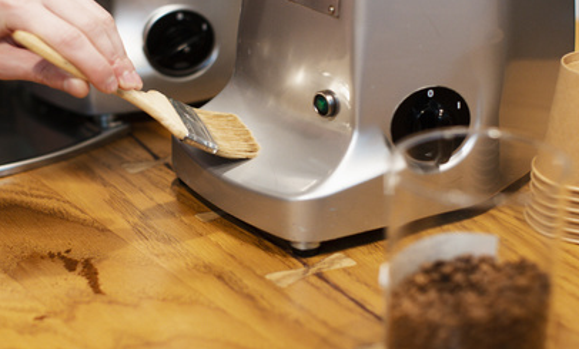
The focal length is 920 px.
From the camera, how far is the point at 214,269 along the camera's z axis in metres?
0.65

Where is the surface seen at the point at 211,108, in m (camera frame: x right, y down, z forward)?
(-0.06, -0.05, 0.76)

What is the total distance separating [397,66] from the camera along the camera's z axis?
65 cm

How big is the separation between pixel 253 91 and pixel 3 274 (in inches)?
9.6

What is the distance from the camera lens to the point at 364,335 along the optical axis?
0.57 m

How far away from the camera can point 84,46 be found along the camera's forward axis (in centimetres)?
62

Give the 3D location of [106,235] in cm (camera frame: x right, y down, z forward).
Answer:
(-14, 5, 69)

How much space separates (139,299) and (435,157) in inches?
8.5

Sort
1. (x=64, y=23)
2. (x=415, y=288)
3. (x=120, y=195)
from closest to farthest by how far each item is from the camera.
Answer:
(x=415, y=288)
(x=64, y=23)
(x=120, y=195)

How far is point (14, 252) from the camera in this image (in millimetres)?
662

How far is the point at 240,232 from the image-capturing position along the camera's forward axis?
695mm

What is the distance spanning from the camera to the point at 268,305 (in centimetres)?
60

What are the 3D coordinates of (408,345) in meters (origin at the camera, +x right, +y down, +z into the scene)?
(0.06, 0.09, 0.51)

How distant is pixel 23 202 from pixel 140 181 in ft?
0.32

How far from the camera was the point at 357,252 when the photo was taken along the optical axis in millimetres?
668

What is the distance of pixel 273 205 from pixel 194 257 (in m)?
0.07

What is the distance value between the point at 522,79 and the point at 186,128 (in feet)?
0.86

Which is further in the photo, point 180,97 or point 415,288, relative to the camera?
point 180,97

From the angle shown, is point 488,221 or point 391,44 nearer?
point 488,221

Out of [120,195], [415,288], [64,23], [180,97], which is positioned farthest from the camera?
[180,97]

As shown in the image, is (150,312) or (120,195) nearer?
(150,312)

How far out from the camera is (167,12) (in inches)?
33.6

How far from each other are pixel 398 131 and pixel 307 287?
136 mm
